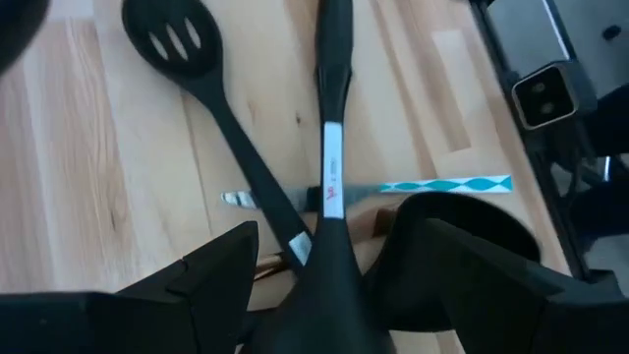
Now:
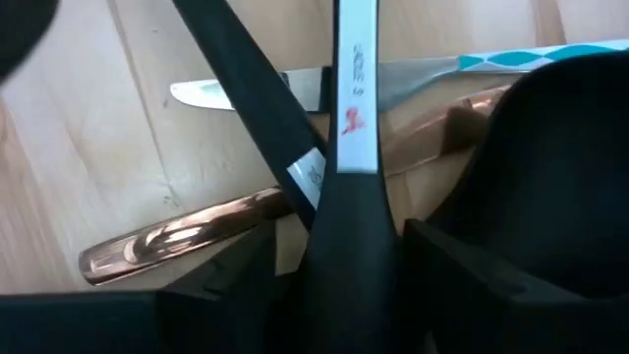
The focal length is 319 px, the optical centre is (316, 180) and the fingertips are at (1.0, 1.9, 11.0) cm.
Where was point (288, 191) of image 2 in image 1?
[288, 255]
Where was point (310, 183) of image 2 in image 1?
[301, 251]
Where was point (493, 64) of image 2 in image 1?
[397, 189]
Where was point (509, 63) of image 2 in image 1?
[405, 188]
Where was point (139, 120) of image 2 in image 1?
[201, 213]
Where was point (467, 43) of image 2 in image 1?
[383, 177]
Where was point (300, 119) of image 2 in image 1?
[294, 215]
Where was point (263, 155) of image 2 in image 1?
[274, 233]
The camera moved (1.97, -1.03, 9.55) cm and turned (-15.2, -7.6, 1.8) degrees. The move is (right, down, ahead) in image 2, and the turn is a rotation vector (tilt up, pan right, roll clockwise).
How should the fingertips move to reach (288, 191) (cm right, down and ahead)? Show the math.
Same point in image 1: (288, 255)
Lens distortion: small
Corrected for the turn = (288, 255) rotated by (15.2, 7.6, -1.8) degrees = (332, 169)
Disparity in x = 332 - 288 = 44 px
Pixels from centre = 332 - 316 = 16 px
Depth = (focal length * move right - pixels from centre * move ahead) / disparity = (319 * 1.97 - 16 * 9.55) / 44 = (628.43 - 152.8) / 44 = 475.63 / 44 = 10.8 cm
Right of the camera = (x - centre x) * depth / focal length = (288 - 316) * 10.8 / 319 = -0.9 cm
Down from the camera = (y - centre y) * depth / focal length = (191 - 180) * 10.8 / 319 = 0.4 cm
Offset = (right, down, depth) - fingertips = (-0.9, 0.4, 10.8) - (1.0, 1.9, 11.0) = (-1.9, -1.5, -0.2) cm
If I closed now, would that point be between the fingertips? maybe
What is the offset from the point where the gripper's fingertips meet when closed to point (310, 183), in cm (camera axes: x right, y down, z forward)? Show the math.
Same point in image 1: (301, 251)
Lens distortion: small
Corrected for the turn = (301, 251) rotated by (15.2, 7.6, -1.8) degrees = (344, 165)
Disparity in x = 344 - 310 = 34 px
Pixels from centre = 344 - 316 = 28 px
Depth = (focal length * move right - pixels from centre * move ahead) / disparity = (319 * 1.97 - 28 * 9.55) / 34 = (628.43 - 267.4) / 34 = 361.03 / 34 = 10.6 cm
Right of the camera = (x - centre x) * depth / focal length = (310 - 316) * 10.6 / 319 = -0.2 cm
Down from the camera = (y - centre y) * depth / focal length = (183 - 180) * 10.6 / 319 = 0.1 cm
Offset = (right, down, depth) - fingertips = (-0.2, 0.1, 10.6) - (1.0, 1.9, 11.0) = (-1.2, -1.8, -0.4) cm
If I closed now, would that point be between the fingertips? no
